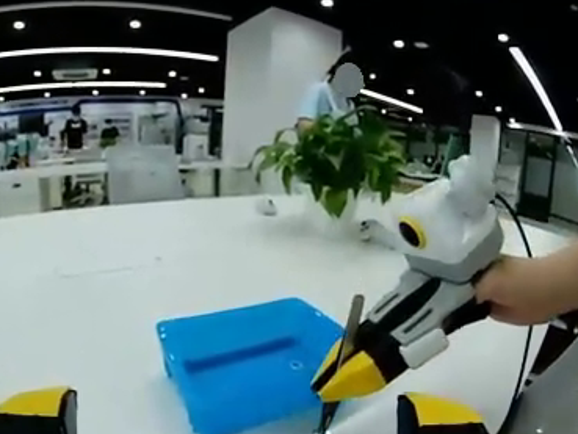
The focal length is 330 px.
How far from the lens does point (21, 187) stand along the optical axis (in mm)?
1829

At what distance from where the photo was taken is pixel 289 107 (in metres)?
3.123

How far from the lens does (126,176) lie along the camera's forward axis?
1.602 meters

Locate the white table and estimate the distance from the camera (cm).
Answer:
(5, 315), 31.0 cm

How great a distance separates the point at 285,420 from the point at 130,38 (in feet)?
16.520

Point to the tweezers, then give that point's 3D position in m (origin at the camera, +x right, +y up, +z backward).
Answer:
(343, 353), at (0.043, -0.099, -0.227)

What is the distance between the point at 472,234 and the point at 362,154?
0.561 m

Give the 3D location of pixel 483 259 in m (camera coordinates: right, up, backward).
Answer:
(0.139, -0.027, -0.204)

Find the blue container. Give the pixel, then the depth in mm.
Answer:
[231, 368], 305 mm

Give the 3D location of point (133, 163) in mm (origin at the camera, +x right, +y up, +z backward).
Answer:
(-836, 301, -1648)

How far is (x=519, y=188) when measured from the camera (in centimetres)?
446.3

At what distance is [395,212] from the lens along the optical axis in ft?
0.790

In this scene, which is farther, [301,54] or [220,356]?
[301,54]

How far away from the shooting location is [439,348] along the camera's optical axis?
0.198 m

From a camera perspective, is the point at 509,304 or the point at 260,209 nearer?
the point at 509,304

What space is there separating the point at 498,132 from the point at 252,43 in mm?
4092

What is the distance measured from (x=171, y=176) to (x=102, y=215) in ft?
3.250

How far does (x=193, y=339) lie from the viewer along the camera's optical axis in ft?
0.992

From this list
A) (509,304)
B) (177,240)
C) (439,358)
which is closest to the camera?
(509,304)

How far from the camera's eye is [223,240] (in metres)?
0.741
